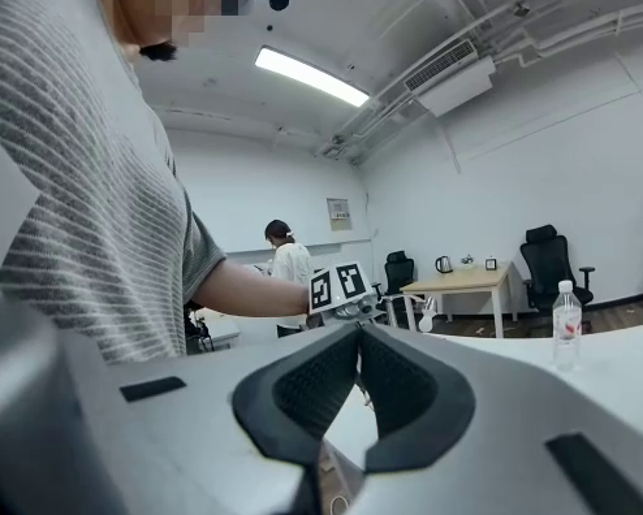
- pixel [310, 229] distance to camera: 2.91 m
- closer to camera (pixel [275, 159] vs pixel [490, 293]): Pixel [490, 293]
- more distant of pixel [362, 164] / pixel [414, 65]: Pixel [362, 164]
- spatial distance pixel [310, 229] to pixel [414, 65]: 2.46 m
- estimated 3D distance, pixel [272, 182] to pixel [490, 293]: 3.29 m
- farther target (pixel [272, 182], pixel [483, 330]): Pixel [272, 182]
